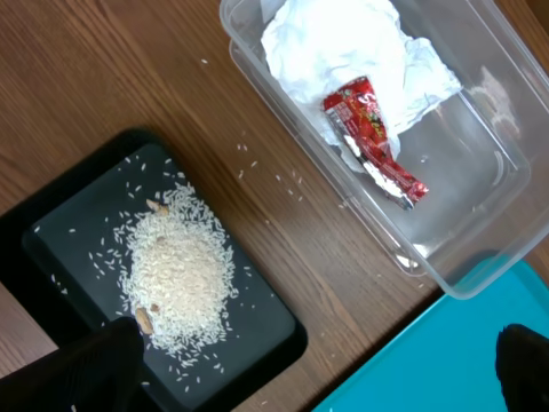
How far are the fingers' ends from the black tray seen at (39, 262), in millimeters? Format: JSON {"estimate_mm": 386}
